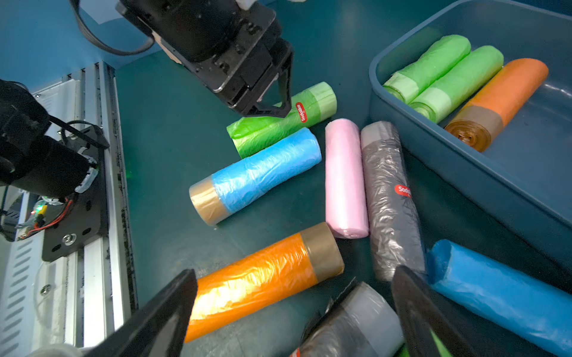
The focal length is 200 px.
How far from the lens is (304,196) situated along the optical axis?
0.251 metres

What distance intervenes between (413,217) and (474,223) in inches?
3.45

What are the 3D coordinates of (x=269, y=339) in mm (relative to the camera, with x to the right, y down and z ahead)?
(-14, 146, 186)

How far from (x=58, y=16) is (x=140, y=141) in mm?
312

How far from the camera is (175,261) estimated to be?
0.232 meters

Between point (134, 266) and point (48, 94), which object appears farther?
point (48, 94)

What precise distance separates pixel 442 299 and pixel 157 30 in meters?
0.197

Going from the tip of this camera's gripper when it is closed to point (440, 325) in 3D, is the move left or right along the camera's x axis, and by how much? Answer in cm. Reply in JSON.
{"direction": "right", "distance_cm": 4.7}

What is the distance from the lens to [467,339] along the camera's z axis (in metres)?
0.058

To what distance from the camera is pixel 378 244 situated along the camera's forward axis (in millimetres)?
181

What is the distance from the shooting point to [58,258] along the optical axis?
0.795 feet

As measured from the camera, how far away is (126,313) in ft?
0.693

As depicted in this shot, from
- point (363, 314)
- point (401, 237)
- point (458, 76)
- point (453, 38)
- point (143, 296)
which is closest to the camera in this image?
point (363, 314)

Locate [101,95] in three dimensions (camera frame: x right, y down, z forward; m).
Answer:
(-0.372, -0.143, 0.404)

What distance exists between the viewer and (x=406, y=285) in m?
0.084

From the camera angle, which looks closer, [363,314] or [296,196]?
[363,314]

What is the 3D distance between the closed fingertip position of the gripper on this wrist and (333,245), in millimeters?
93

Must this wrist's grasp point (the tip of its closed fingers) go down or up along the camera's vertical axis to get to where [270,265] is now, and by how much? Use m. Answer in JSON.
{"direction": "down", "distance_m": 0.028}

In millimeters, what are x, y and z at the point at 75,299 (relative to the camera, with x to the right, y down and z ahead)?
(-231, 133, 221)

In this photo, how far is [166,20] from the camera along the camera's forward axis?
121mm

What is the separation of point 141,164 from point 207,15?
263 mm

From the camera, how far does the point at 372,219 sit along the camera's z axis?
0.196m

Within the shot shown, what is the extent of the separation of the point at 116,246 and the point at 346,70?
16.61 inches

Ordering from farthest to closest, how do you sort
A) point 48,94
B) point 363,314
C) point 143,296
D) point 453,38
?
1. point 48,94
2. point 453,38
3. point 143,296
4. point 363,314

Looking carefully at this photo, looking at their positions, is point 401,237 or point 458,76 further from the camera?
point 458,76

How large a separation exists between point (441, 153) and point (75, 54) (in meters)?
0.697

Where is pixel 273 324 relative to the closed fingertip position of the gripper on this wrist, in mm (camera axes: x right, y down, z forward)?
(-17, 86, 97)
